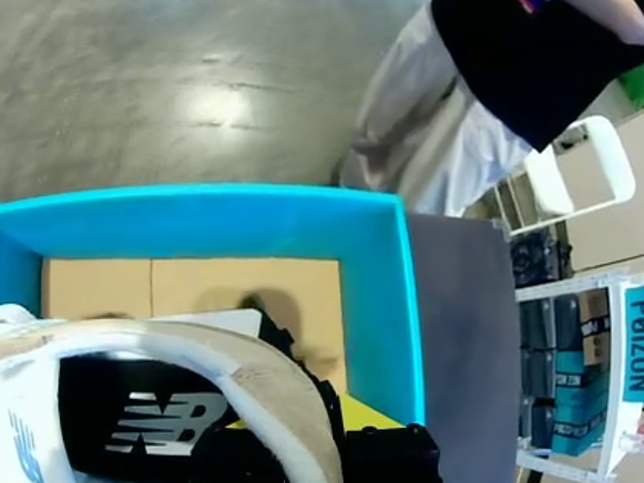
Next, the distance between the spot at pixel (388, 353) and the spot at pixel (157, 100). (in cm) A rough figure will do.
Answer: 142 cm.
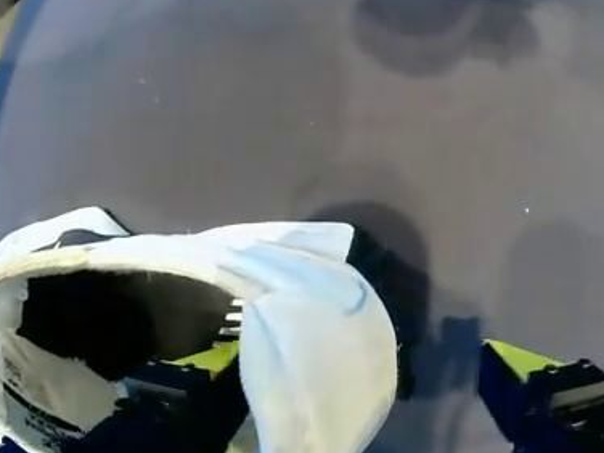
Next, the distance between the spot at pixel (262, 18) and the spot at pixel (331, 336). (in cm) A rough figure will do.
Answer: 18 cm.
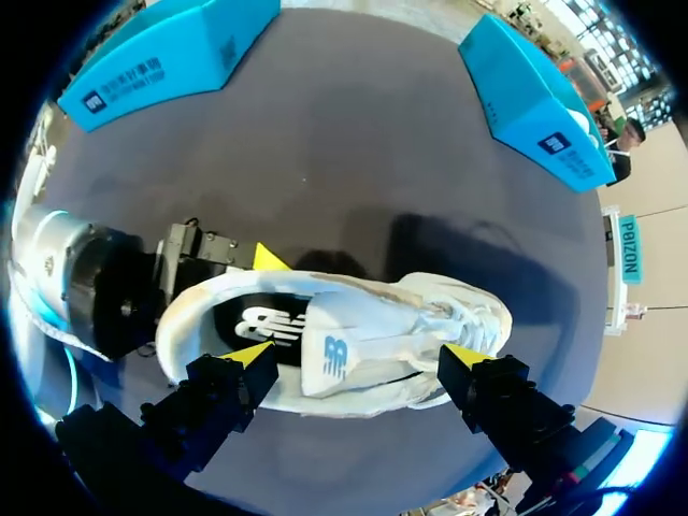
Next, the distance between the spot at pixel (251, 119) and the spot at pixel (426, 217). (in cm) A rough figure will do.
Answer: 23 cm.
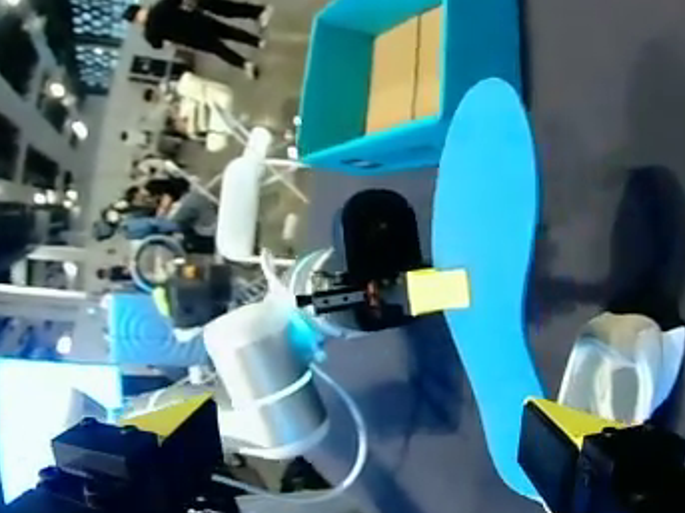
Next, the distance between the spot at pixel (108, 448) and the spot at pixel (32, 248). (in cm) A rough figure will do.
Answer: 684 cm.
